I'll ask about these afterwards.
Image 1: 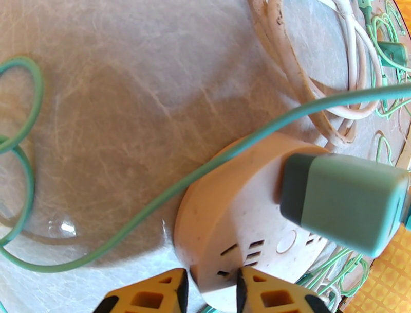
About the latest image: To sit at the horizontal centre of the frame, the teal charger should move left.
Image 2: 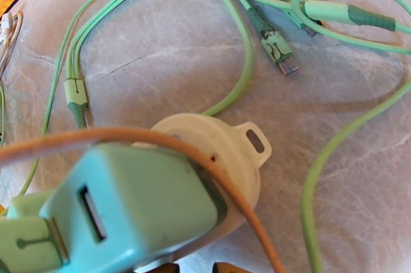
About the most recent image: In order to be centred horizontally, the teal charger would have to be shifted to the right.
